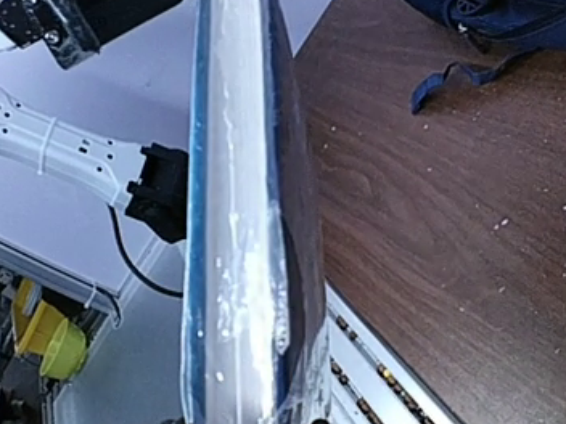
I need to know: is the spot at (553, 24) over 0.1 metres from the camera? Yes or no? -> yes
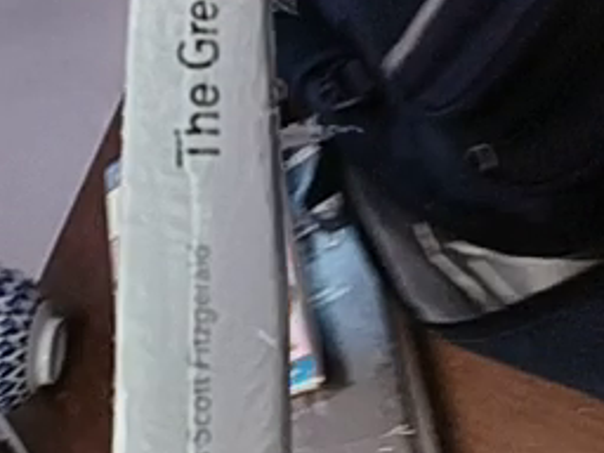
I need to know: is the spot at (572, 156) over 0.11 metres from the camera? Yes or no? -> yes
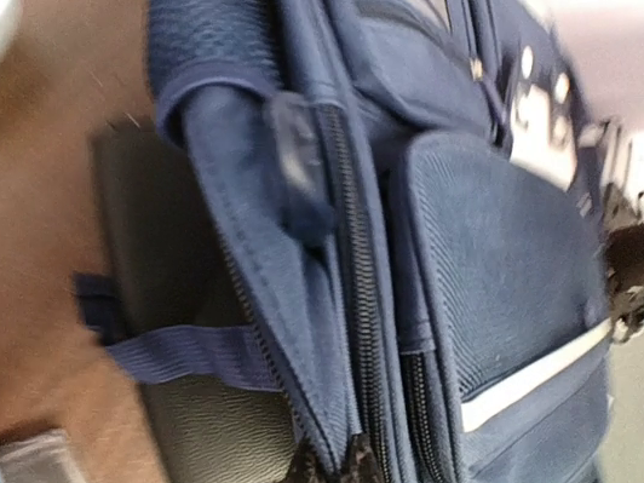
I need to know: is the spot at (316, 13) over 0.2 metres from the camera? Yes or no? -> no
